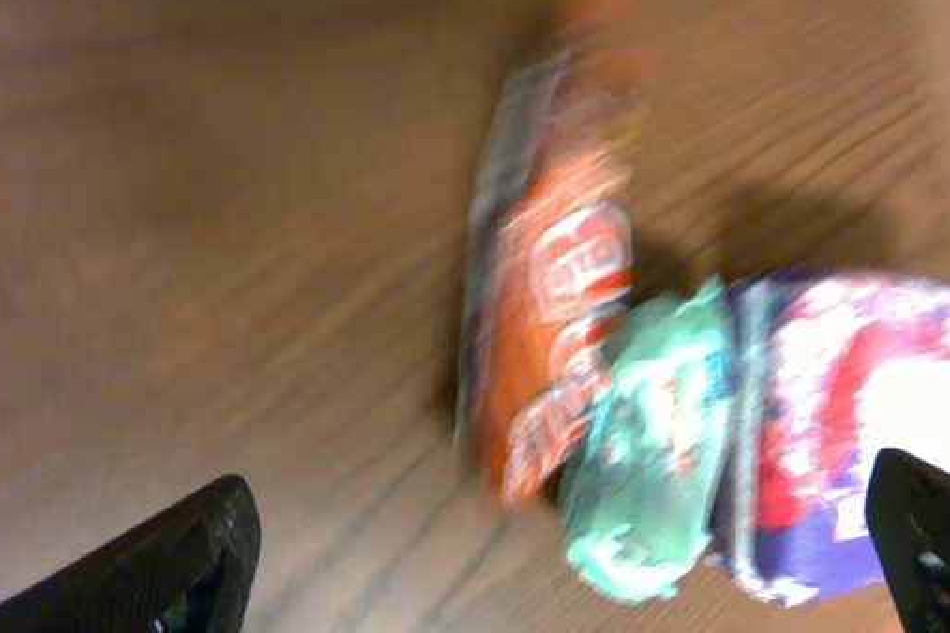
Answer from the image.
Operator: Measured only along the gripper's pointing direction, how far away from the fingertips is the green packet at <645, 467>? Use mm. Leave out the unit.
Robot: 98
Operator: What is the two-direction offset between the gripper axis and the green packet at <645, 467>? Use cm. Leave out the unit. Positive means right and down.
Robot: (3.5, 7.4)
